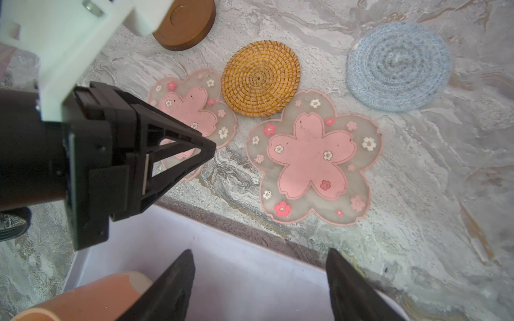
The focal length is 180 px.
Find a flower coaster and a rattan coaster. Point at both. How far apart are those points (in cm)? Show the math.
Flower coaster: at (313, 149), depth ≈ 21.4 cm
Rattan coaster: at (261, 72), depth ≈ 24.2 cm
Difference in the image plane ≈ 11.5 cm
Depth difference = 24.2 − 21.4 = 2.8 cm
Distance = √(difference in the image plane² + depth difference²) = √(11.5² + 2.8²) = 11.8 cm
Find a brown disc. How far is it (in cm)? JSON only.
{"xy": [188, 21], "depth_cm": 28.3}
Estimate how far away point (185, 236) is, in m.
0.22
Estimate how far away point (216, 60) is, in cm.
26.9
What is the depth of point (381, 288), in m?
0.18
